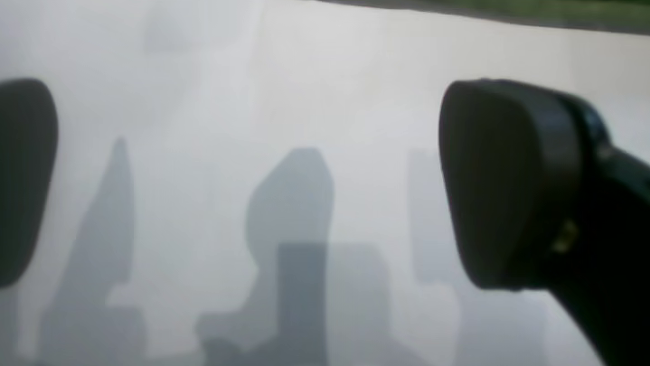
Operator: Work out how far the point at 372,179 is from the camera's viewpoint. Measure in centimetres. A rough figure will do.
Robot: About 17cm
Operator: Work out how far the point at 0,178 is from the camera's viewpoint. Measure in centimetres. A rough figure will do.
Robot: About 7cm
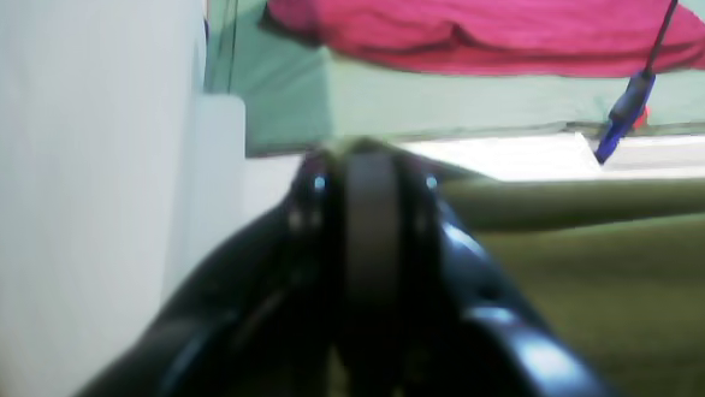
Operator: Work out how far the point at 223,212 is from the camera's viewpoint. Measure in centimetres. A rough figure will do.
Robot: About 72cm
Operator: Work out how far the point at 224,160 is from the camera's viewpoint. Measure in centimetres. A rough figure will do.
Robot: About 78cm
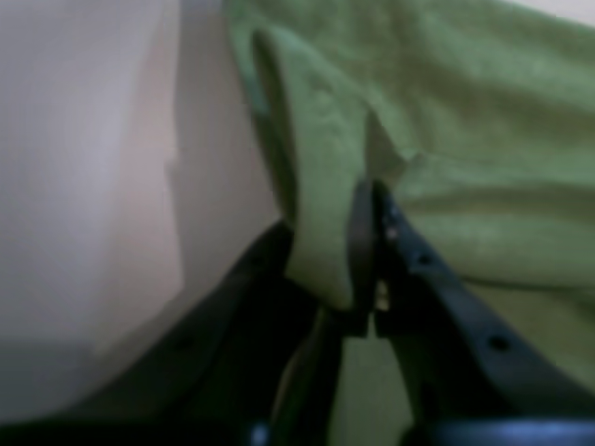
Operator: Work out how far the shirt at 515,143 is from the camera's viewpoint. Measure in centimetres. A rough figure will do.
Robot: About 14cm
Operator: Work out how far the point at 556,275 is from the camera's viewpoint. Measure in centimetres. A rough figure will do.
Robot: About 13cm
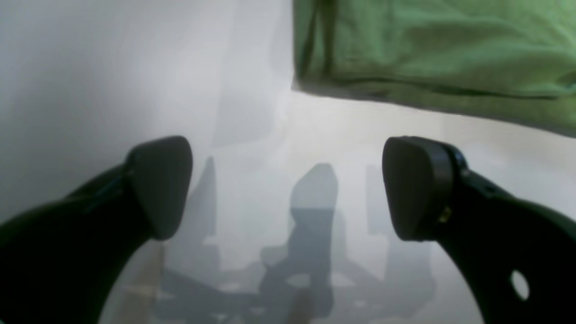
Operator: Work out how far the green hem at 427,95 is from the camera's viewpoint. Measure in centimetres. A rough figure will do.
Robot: About 16cm
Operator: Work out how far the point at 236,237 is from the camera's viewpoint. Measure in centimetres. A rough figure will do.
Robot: About 14cm
